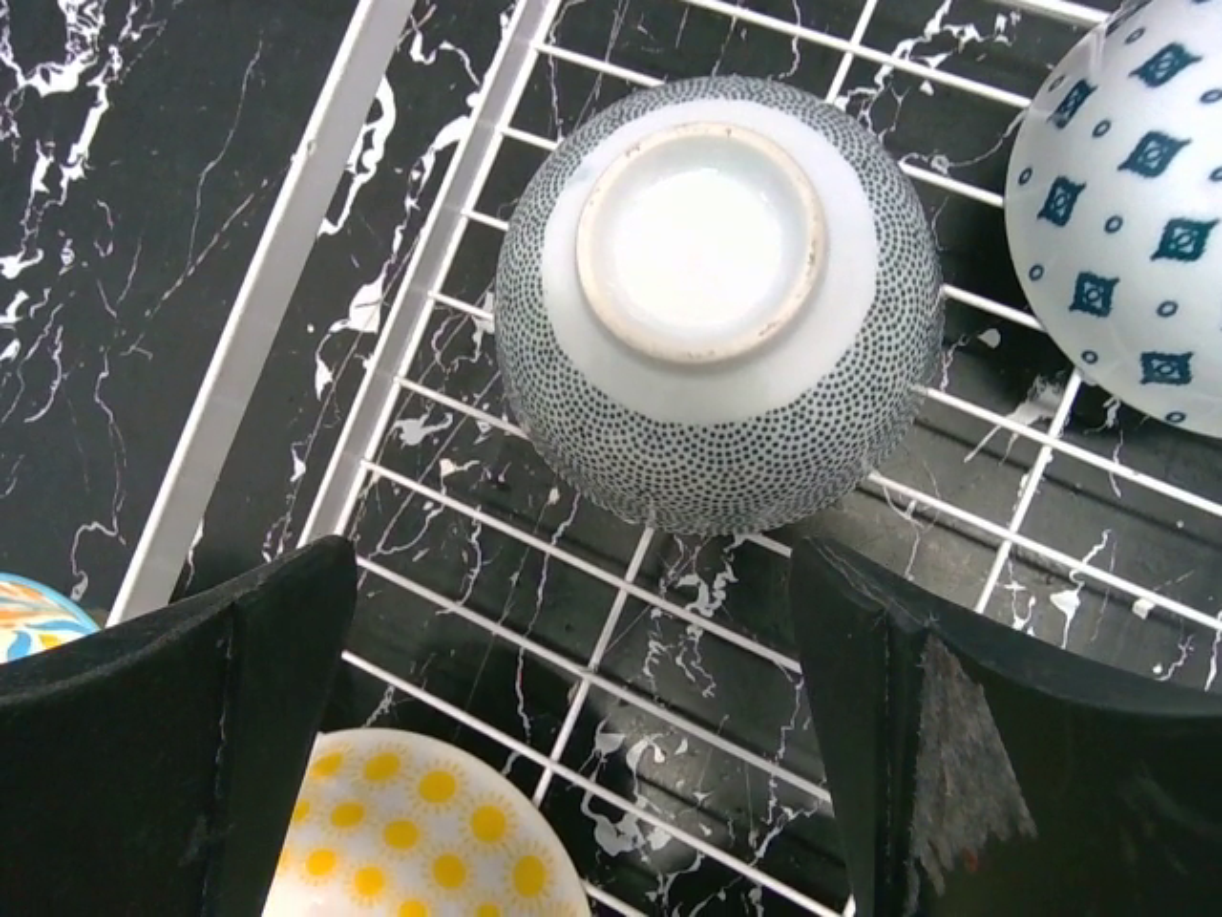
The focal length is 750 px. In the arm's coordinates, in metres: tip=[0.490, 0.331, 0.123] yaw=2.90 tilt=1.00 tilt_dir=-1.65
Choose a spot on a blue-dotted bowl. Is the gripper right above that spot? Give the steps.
Blue-dotted bowl: at (1114, 182)
Where the gripper would land: (649, 547)
Offset right in the picture ~ 0.110 m
Offset up in the picture ~ 0.077 m
Picture right, in the arm's axes = (cos(yaw), sin(yaw)) = (cos(2.90), sin(2.90)) = (-0.971, 0.239)
Picture up, in the arm's axes = (-sin(yaw), cos(yaw)) = (-0.239, -0.971)
Move = offset right * picture right + offset up * picture up = 0.110 * (-0.971, 0.239) + 0.077 * (-0.239, -0.971) = (-0.125, -0.048) m
Goal = tip + move = (0.490, 0.331) + (-0.125, -0.048) = (0.365, 0.283) m
Length of the move = sqrt((-0.125)**2 + (-0.048)**2) = 0.134 m
Lined up (within 0.02 m)? 0.134 >= 0.02, so no
